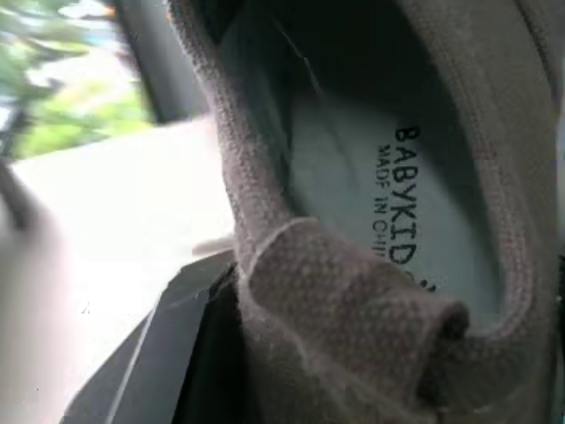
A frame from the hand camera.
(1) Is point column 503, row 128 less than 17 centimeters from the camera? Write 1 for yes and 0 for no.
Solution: 1
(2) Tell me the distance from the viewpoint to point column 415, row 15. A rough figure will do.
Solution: 8 centimeters
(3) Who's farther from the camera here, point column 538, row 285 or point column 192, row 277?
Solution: point column 192, row 277
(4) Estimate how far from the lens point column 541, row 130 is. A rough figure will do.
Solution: 8 centimeters
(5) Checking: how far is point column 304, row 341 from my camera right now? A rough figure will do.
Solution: 7 centimeters
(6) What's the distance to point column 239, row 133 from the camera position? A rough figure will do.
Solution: 9 centimeters
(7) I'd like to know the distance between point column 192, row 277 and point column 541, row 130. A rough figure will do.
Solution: 5 centimeters
